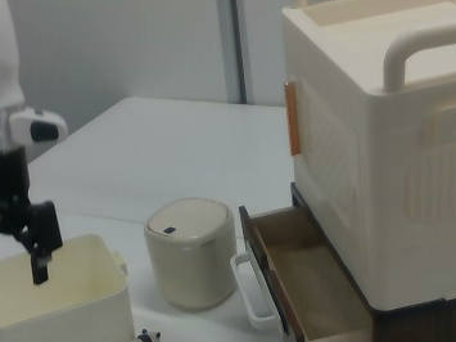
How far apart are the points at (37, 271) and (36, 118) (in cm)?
18.4
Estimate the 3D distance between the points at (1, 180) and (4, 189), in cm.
1.1
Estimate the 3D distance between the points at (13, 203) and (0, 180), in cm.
3.4
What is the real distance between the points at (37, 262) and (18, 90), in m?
0.203
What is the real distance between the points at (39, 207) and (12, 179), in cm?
4.5
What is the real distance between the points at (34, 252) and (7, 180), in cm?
9.1
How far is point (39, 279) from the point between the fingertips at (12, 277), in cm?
5.0
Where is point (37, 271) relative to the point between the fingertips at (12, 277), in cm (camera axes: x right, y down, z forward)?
4.0, -0.6, -3.4
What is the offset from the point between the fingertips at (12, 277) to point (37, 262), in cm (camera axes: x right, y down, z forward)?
4.1, -1.7, -3.8
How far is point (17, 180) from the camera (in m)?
0.913
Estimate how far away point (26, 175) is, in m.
0.927
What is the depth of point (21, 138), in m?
0.890
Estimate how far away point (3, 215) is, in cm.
92.5
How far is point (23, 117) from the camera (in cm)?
88.5
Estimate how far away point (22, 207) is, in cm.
92.3
